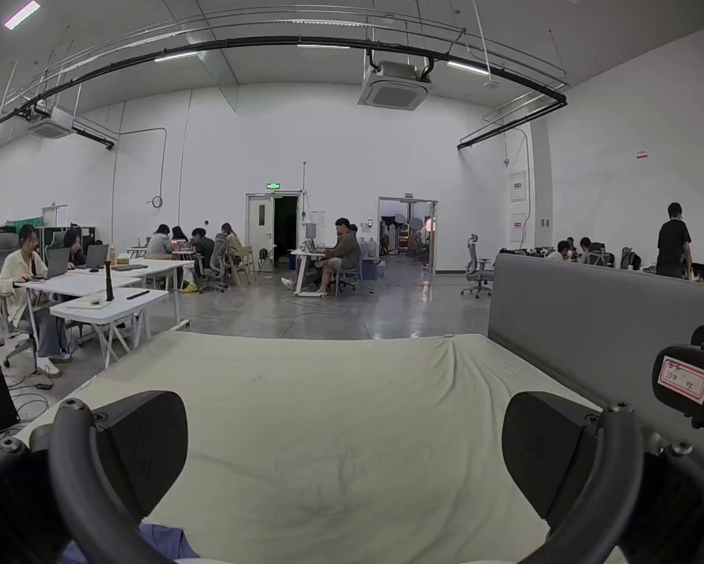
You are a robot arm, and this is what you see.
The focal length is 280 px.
how much farther is the spot at pixel (121, 82) compared to the spot at pixel (363, 27)
Roughly is fine. Tell me briefly.
=> About 0.7 meters further away.
Need the closer of the spot at pixel (385, 49) and the spot at pixel (196, 112) to the camera. Tell me briefly.
=> the spot at pixel (385, 49)
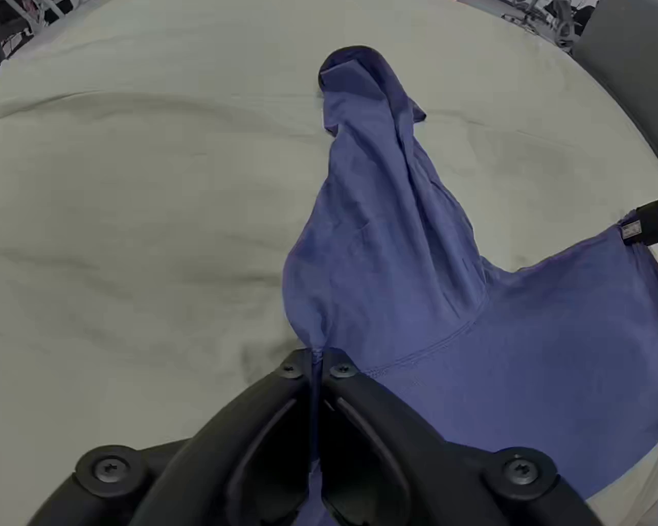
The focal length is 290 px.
Need the closer of the spot at pixel (300, 56) and the spot at pixel (430, 219) to the camera. Tell me briefly.
=> the spot at pixel (430, 219)
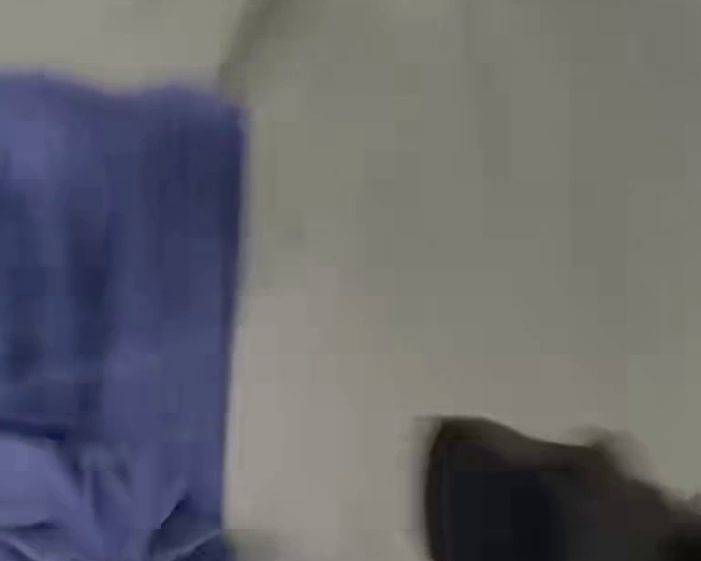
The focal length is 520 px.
Need the closer of the spot at pixel (396, 212) and the spot at pixel (566, 32) to the camera. Tell me briefly.
=> the spot at pixel (396, 212)
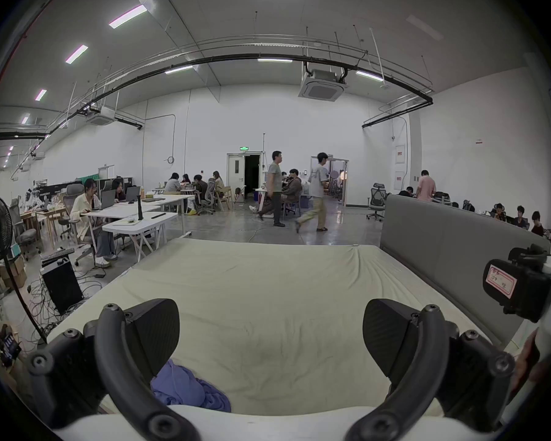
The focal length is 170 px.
Need the closer of the spot at pixel (374, 129) and the spot at pixel (172, 226) to the camera. Tell me briefly.
=> the spot at pixel (172, 226)
